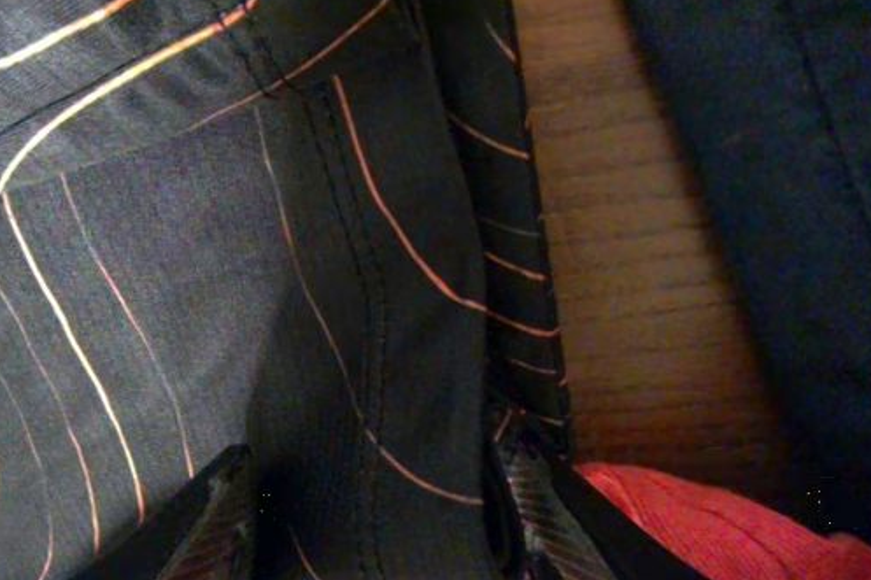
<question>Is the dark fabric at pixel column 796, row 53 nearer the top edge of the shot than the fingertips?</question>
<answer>yes</answer>
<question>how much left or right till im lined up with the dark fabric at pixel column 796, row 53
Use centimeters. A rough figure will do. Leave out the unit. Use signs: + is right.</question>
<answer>+5</answer>
